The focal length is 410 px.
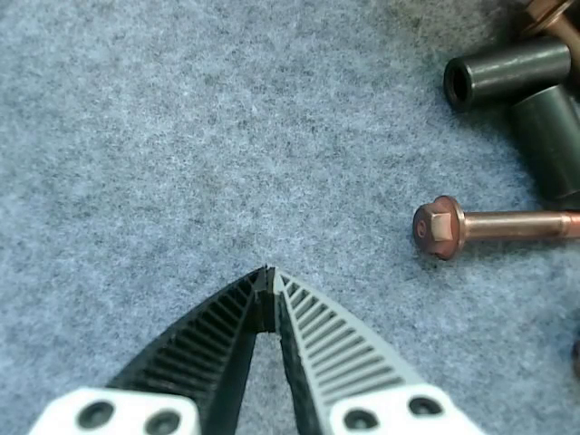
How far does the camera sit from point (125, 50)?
13.8 centimetres

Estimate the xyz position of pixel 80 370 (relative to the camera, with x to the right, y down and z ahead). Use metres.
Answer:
(-0.066, 0.048, 0.128)

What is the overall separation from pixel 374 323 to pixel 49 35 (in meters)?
0.145

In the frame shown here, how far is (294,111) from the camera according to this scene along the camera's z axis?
138mm

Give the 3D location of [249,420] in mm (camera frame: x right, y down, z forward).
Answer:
(-13, 64, 130)

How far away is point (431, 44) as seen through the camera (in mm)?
142

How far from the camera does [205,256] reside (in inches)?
5.25

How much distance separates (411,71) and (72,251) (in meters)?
0.128

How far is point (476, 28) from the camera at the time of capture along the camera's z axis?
14.3cm

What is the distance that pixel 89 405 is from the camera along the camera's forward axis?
0.070m

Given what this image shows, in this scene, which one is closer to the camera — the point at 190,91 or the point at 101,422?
the point at 101,422

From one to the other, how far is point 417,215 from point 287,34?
7.5cm

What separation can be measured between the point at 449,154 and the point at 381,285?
50mm

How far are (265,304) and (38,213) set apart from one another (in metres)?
0.080

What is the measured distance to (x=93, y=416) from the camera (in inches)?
2.78

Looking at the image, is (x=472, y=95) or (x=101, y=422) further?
(x=472, y=95)

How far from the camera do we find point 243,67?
138 mm

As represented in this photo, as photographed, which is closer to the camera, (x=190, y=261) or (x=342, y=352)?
(x=342, y=352)

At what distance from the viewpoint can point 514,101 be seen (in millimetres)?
134

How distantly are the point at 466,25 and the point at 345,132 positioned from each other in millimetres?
57

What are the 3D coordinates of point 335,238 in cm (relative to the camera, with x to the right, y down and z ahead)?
(1.5, 0.7, 13.5)
